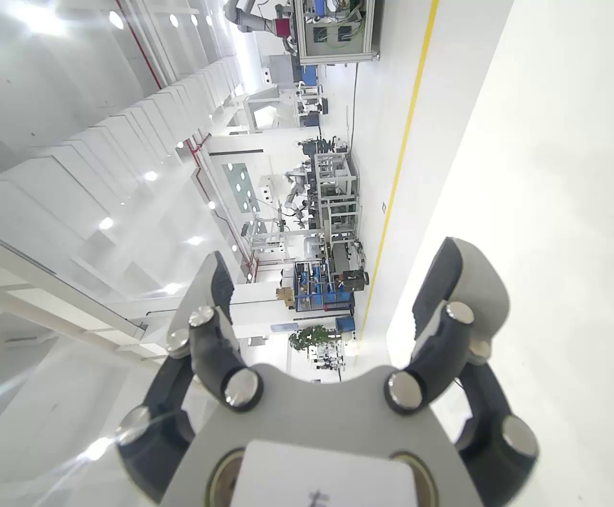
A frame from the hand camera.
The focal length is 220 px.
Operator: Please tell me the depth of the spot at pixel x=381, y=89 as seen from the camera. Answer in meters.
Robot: Roughly 2.499 m from the viewpoint.
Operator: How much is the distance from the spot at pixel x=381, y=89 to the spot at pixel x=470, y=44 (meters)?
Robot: I'd say 1.514 m.
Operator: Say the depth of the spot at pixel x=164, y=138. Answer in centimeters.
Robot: 399.2 cm.
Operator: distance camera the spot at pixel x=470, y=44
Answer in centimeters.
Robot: 115.7 cm or so.
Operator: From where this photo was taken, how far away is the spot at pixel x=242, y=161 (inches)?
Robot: About 248.8 in.
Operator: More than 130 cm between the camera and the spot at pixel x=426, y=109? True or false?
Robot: True
